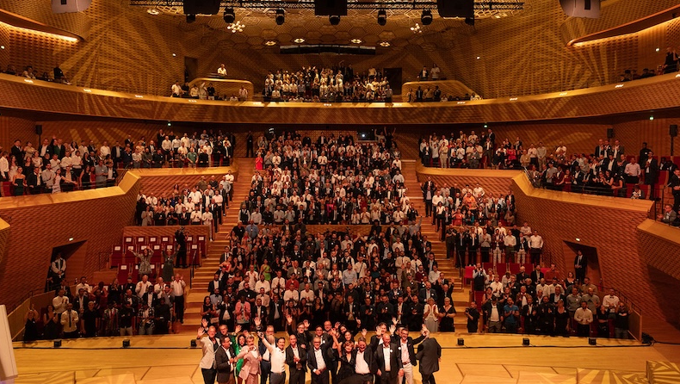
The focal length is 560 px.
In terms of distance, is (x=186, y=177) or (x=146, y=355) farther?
(x=186, y=177)

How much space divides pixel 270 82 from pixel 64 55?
862cm

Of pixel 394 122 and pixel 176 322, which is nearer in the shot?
pixel 176 322

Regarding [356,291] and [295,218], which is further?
[295,218]

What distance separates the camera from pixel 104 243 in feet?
53.3

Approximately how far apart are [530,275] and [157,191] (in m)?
12.3

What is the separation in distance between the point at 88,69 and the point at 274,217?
9.68 m

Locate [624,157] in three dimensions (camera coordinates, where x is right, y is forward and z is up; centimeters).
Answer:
(757, 1481, 91)

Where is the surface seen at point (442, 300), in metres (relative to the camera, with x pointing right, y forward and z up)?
(2.29, 12.56, -2.45)

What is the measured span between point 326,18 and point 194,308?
14.2 m

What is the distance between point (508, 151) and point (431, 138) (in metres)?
3.38

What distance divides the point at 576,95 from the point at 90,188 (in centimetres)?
1590

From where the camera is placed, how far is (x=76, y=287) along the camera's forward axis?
44.1 feet

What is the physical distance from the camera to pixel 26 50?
1857 cm

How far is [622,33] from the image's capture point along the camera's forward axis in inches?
725

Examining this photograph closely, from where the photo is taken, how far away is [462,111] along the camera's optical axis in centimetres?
2391

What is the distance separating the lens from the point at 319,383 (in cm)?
861

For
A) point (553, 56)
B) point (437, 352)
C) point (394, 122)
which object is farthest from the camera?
point (394, 122)

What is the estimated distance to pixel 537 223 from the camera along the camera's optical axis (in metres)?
16.5

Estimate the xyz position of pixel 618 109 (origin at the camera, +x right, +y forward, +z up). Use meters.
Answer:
(8.65, 17.27, 2.55)

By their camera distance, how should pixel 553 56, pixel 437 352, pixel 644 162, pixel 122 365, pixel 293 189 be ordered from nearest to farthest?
pixel 437 352 → pixel 122 365 → pixel 644 162 → pixel 293 189 → pixel 553 56

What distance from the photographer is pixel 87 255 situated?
51.7ft

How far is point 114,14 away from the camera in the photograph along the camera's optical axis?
833 inches
